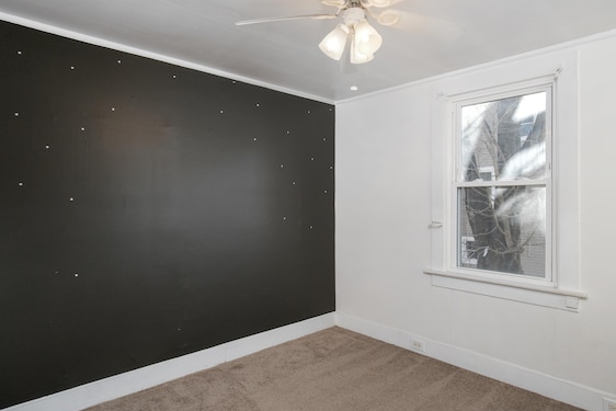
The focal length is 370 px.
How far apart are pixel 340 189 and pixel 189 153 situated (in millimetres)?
1655

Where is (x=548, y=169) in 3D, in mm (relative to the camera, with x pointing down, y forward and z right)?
(-251, 2538, 1664)

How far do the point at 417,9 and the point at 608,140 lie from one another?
1.46 m

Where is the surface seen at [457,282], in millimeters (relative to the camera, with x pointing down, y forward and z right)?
(613, 2979, 1200)

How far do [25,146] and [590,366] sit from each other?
3680 mm

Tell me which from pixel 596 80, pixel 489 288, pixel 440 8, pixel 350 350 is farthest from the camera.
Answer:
pixel 350 350

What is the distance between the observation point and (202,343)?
9.65 feet

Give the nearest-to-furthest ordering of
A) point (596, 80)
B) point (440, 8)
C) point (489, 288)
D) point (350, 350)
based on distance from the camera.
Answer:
point (440, 8) < point (596, 80) < point (489, 288) < point (350, 350)

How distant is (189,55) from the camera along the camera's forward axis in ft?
8.84

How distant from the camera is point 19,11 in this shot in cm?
208

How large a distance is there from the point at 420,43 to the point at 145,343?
277cm

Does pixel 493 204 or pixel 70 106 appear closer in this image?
pixel 70 106

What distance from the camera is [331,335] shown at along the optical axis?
143 inches

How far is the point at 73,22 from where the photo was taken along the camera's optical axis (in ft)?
7.23

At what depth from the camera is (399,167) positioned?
11.1 ft

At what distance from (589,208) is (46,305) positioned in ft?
11.2

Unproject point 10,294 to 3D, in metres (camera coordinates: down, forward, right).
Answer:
(0.50, 2.17, -1.69)

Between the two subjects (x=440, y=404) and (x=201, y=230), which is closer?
(x=440, y=404)

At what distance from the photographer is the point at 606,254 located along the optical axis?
228 cm

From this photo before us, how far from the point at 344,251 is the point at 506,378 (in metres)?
1.77

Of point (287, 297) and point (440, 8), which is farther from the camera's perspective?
point (287, 297)

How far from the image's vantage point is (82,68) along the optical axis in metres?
2.39

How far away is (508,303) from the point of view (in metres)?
2.71
